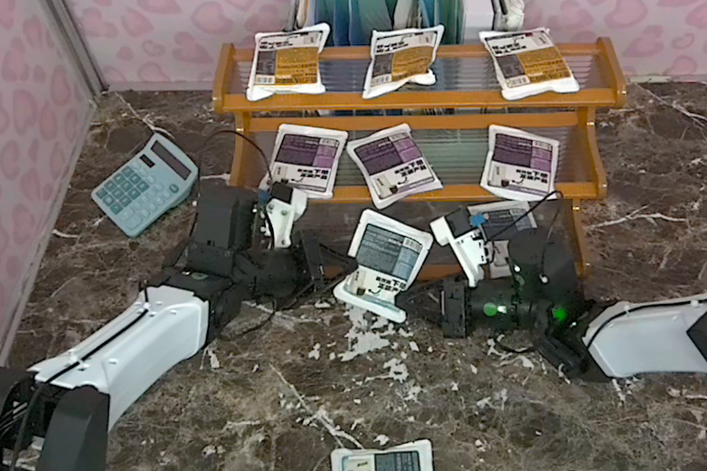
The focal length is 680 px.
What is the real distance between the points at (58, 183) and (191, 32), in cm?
34.3
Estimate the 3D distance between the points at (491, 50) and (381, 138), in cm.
19.8
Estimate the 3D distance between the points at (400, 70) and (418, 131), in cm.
28.5
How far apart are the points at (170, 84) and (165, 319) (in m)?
0.759
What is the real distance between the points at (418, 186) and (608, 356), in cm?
31.8
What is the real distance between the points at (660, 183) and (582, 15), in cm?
31.5
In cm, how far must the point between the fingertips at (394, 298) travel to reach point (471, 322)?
10.6
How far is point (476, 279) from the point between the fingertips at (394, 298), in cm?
11.2
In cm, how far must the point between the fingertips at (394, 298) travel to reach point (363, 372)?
12.8
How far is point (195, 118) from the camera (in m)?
1.193
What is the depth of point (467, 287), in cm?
79.3
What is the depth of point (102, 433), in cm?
45.2
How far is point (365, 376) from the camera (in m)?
0.894
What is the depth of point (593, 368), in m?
0.690
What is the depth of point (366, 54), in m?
0.844
